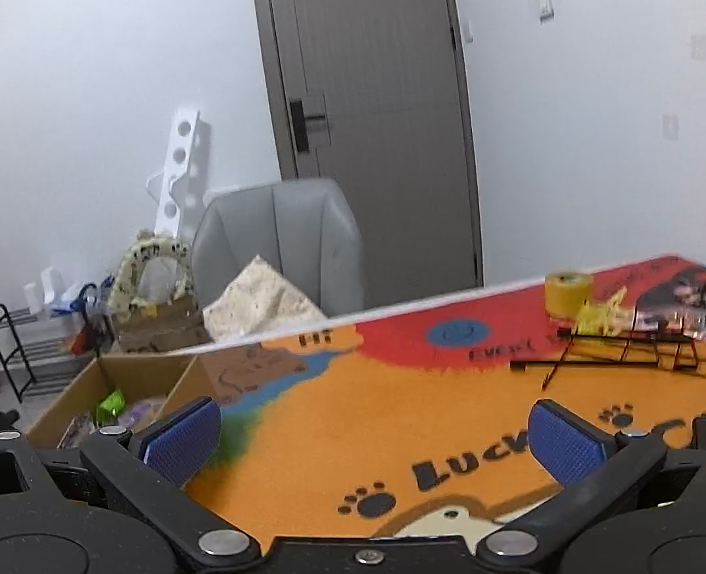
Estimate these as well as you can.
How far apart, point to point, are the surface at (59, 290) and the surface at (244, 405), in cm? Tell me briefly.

Going straight from the surface at (59, 290) to the surface at (244, 405) covers 194.2cm.

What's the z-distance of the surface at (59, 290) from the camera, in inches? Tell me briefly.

The surface at (59, 290) is at a depth of 81.7in.

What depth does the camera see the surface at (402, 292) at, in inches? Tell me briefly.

Seen from the camera, the surface at (402, 292) lies at a depth of 93.0in.

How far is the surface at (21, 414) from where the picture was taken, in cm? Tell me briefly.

Measured from the camera, the surface at (21, 414) is 197.9cm away.

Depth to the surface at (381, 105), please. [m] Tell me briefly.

From where the picture was taken, the surface at (381, 105) is about 2.062m away.

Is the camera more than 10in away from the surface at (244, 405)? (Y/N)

Y

